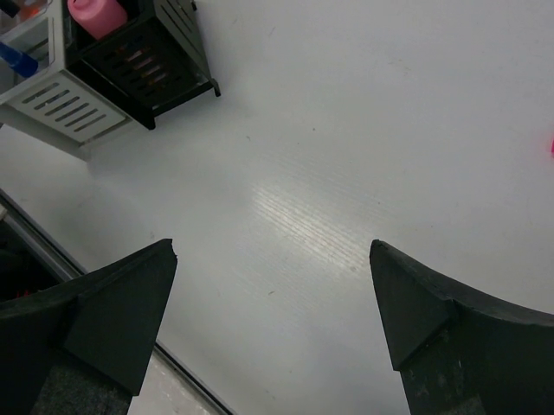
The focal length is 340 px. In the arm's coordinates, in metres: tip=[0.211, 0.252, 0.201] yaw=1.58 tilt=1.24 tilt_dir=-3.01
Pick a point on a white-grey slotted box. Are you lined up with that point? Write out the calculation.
White-grey slotted box: pixel (53, 98)
Where the gripper would land if lowered vertically: (346, 290)
Offset right in the image ≈ -0.290 m
Offset up in the image ≈ 0.200 m
Image right, in the arm's axes = (cos(yaw), sin(yaw)) = (cos(1.58), sin(1.58)) = (-0.009, 1.000)
Image up, in the arm's axes = (-sin(yaw), cos(yaw)) = (-1.000, -0.009)
Move = offset right × image right + offset up × image up = -0.290 × (-0.009, 1.000) + 0.200 × (-1.000, -0.009) = (-0.197, -0.292) m
Goal = tip + move = (0.211, 0.252) + (-0.197, -0.292) = (0.014, -0.040) m
Distance to move = √((-0.197)² + (-0.292)²) = 0.352 m
Lined up (within 0.02 m)? 0.352 ≥ 0.02, so no
